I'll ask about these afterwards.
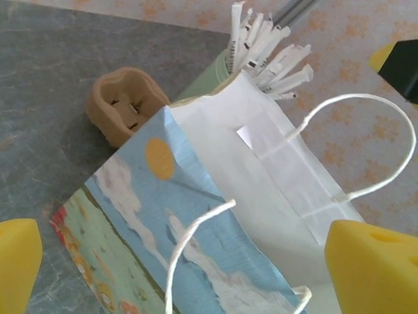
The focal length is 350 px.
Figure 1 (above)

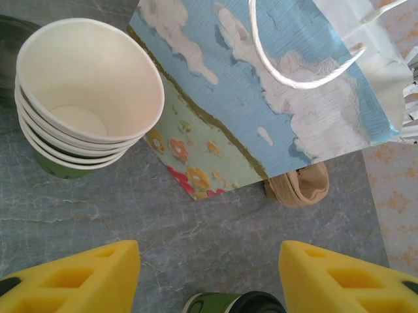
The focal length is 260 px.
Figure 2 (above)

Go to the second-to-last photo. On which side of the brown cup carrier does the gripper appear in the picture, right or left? Right.
